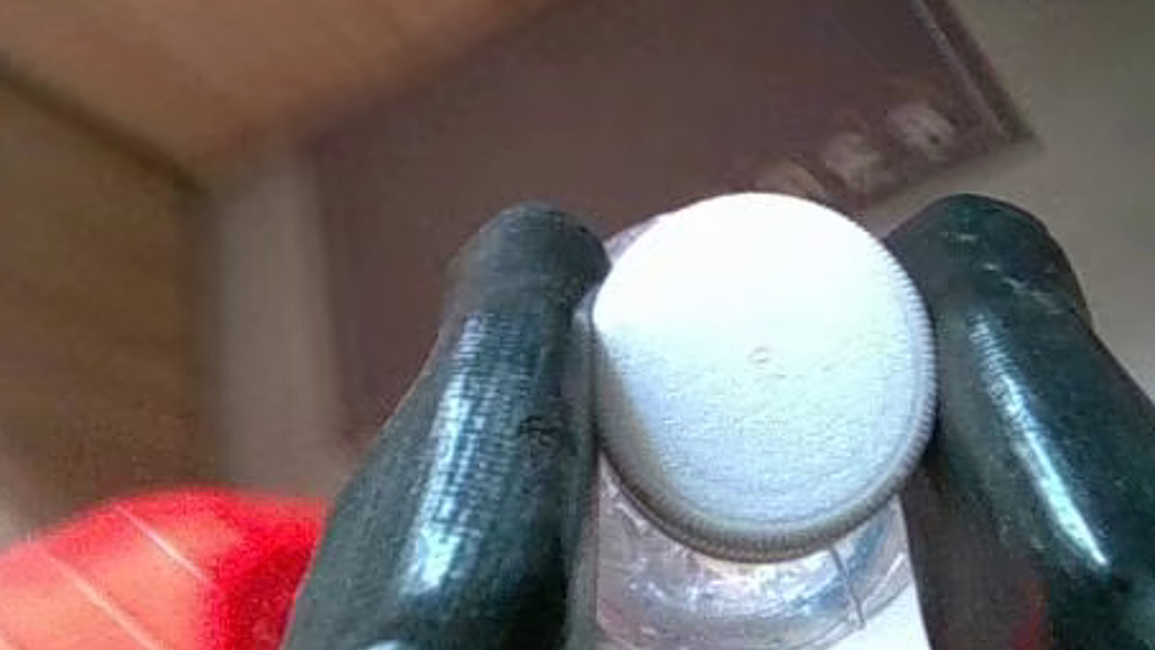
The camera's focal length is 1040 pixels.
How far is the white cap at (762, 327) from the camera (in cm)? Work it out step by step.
Actual size ≈ 3.1 cm
Endpoints: (758, 194), (770, 558)
Apparent size = √((770 − 758)² + (558 − 194)²) = 364 px
Depth = focal length × actual size / apparent size = 1040 × 3.1 / 364 = 8.9 cm
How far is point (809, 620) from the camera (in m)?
0.108
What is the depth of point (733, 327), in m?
0.082
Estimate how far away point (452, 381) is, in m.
0.069
